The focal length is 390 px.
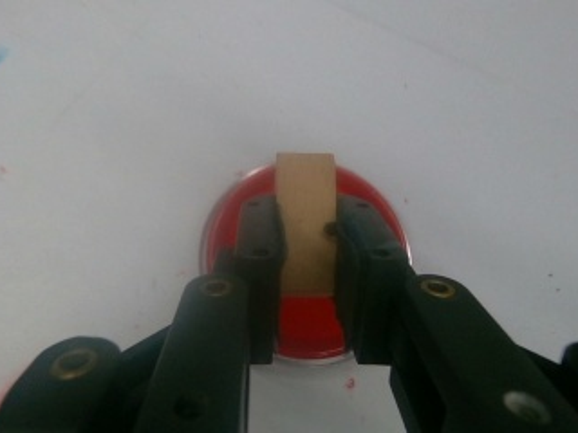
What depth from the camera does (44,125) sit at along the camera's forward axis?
0.560 feet

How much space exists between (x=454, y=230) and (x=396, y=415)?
3.17 inches

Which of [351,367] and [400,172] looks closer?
[351,367]

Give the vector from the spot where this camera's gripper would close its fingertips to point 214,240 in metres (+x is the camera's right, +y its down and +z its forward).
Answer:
(-0.032, 0.003, 0.032)

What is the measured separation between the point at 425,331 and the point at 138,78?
17.4 cm

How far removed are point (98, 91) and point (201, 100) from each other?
0.048 metres

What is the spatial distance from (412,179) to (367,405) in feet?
0.319

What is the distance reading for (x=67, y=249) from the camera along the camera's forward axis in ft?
0.505

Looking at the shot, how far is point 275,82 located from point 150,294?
114 millimetres

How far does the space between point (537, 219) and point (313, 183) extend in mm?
134

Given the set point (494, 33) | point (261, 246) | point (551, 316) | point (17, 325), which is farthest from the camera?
point (494, 33)

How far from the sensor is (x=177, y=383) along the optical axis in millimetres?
52

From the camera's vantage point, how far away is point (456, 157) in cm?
18.7

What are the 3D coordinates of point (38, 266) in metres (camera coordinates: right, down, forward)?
(-0.099, 0.020, 0.151)

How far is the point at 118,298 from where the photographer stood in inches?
5.90

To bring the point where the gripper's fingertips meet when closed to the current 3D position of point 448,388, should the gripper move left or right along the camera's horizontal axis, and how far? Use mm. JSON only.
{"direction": "right", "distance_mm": 18}

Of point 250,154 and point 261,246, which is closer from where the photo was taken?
point 261,246

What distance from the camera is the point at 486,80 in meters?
0.205

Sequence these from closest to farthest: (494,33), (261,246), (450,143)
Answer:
1. (261,246)
2. (450,143)
3. (494,33)

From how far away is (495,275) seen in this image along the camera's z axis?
170mm

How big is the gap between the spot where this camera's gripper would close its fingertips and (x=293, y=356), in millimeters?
48

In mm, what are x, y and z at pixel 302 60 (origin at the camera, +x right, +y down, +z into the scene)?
(7, -78, 197)

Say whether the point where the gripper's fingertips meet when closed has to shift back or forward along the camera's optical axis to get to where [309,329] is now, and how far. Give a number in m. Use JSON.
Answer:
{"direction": "forward", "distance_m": 0.026}

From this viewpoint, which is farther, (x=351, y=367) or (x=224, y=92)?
(x=224, y=92)

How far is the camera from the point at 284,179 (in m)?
0.101

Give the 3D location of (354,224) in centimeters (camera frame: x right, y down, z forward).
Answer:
(1.5, 0.2, 8.9)

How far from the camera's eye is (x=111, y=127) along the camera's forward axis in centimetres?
17.4
